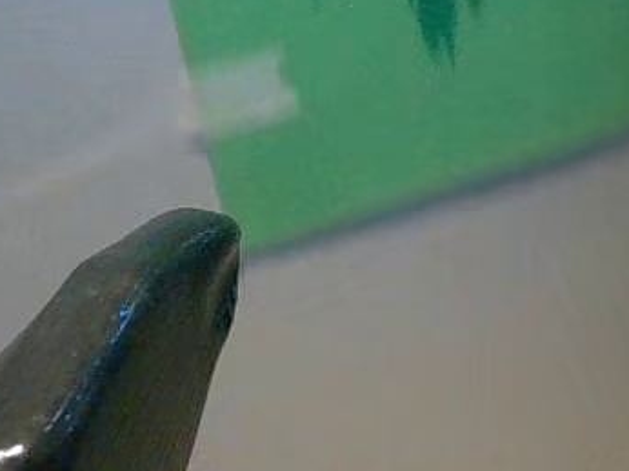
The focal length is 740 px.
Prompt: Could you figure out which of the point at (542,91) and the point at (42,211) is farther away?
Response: The point at (542,91).

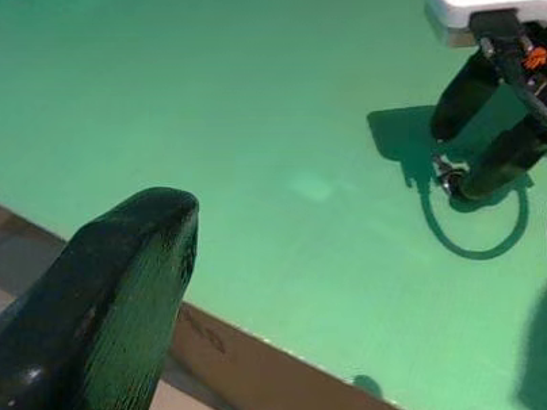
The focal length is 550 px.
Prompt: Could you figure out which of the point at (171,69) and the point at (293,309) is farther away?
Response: The point at (171,69).

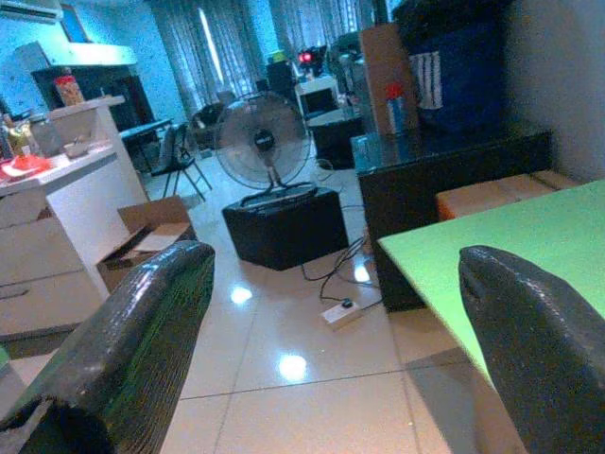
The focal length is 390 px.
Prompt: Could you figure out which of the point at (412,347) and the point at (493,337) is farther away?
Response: The point at (412,347).

